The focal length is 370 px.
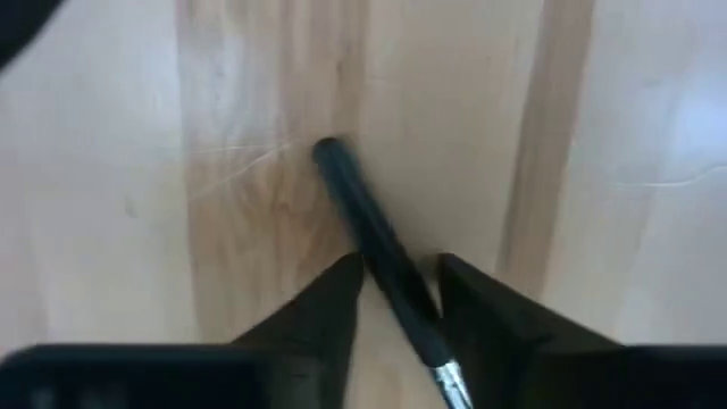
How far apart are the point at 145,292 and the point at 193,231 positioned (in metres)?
0.025

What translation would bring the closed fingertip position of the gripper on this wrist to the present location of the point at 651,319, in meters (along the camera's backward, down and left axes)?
(-0.002, 0.015, -0.078)

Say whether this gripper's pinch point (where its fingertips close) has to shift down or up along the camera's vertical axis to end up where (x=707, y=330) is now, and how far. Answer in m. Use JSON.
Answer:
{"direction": "down", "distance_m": 0.019}

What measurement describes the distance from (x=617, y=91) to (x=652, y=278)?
5.7 cm

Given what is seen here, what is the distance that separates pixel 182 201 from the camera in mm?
97

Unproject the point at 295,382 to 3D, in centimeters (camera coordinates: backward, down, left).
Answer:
(-4.6, 2.2, 0.9)

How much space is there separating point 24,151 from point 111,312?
4.9 centimetres

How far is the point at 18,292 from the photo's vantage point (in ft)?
0.339

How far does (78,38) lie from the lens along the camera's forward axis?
0.277 ft

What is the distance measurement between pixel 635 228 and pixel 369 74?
0.085 meters

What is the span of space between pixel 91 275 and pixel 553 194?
0.130 meters

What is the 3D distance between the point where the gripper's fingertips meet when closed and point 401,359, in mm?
27

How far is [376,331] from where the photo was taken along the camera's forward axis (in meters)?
0.108

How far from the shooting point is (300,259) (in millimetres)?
101

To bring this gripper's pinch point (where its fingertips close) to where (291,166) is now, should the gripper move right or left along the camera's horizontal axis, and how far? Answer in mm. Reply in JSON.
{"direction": "left", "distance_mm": 29}

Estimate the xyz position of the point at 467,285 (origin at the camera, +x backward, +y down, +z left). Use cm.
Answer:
(-8.4, 1.8, -2.3)

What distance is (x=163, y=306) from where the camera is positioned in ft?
0.347

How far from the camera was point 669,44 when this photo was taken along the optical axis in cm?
8.8

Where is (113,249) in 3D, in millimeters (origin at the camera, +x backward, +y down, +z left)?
(-100, 11, 70)

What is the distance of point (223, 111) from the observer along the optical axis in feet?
0.296

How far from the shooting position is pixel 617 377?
0.136 ft

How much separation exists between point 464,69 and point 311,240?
5.8 centimetres
